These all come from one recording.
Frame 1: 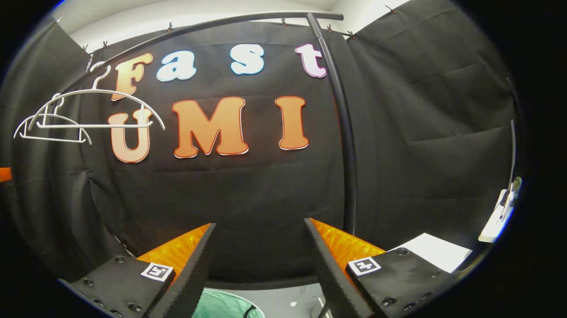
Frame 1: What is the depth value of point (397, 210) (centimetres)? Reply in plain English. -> 108.5 cm, roughly.
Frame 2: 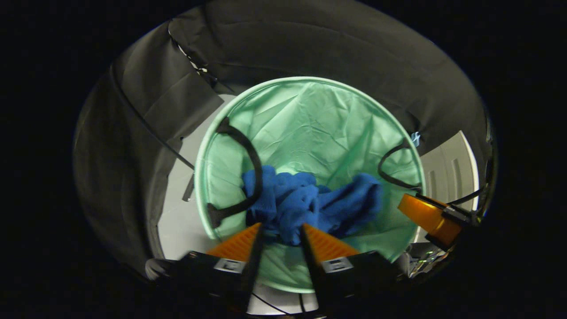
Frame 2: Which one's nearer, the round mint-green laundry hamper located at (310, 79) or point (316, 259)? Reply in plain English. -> Closer: point (316, 259)
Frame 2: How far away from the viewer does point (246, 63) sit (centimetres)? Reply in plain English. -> Point (246, 63) sits about 55.2 cm away.
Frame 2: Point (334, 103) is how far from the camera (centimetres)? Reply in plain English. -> Looks like 23.7 cm.
